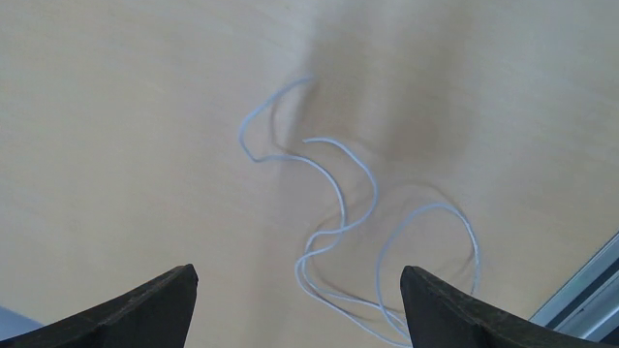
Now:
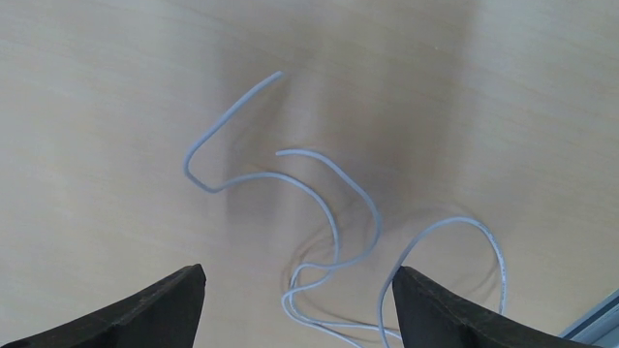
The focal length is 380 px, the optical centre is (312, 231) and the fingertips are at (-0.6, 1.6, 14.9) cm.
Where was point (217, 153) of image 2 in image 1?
[263, 129]
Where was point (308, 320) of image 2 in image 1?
[316, 290]
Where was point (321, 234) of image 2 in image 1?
[332, 211]
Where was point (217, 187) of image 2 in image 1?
[260, 158]
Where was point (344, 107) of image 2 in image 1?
[358, 106]
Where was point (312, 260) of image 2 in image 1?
[324, 230]
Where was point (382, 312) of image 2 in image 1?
[380, 289]
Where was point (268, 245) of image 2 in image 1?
[290, 217]
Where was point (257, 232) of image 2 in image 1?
[283, 204]
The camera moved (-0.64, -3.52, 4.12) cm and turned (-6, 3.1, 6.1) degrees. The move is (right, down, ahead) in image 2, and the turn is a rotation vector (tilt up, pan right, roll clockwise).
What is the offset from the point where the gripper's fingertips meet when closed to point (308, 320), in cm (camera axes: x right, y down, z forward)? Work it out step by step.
In image 1: (316, 290)
Lens distortion: small
Without the rotation = (316, 290) rotated by (6, -3.1, -6.1) degrees = (300, 250)
Shift in y = 250 - 320 = -70 px
Pixels from centre = 250 - 231 = 19 px
Depth = (focal length × move down - pixels from centre × move ahead) / shift = (380 × (-3.52) - 19 × 4.12) / (-70) = (-1337.6 - 78.28) / (-70) = -1415.88 / (-70) = 20.2 cm
Right of the camera = (x - centre x) × depth / focal length = (308 - 312) × 20.2 / 380 = -0.2 cm
Down from the camera = (y - centre y) × depth / focal length = (320 - 231) × 20.2 / 380 = 4.7 cm
Offset = (right, down, depth) - fingertips = (-0.2, 4.7, 20.2) - (-0.6, 1.6, 14.9) = (0.4, 3.1, 5.3) cm
Between the fingers? no
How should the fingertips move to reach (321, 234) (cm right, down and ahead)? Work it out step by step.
In image 1: (332, 211)
Lens distortion: small
Without the rotation = (332, 211) rotated by (6, -3.1, -6.1) degrees = (307, 170)
Shift in y = 170 - 234 = -64 px
Pixels from centre = 170 - 231 = -61 px
Depth = (focal length × move down - pixels from centre × move ahead) / shift = (380 × (-3.52) - (-61) × 4.12) / (-64) = (-1337.6 - (-251.32)) / (-64) = -1086.28 / (-64) = 17.0 cm
Right of the camera = (x - centre x) × depth / focal length = (321 - 312) × 17.0 / 380 = 0.4 cm
Down from the camera = (y - centre y) × depth / focal length = (234 - 231) × 17.0 / 380 = 0.1 cm
Offset = (right, down, depth) - fingertips = (0.4, 0.1, 17.0) - (-0.6, 1.6, 14.9) = (1.0, -1.5, 2.1) cm
Between the fingers? no
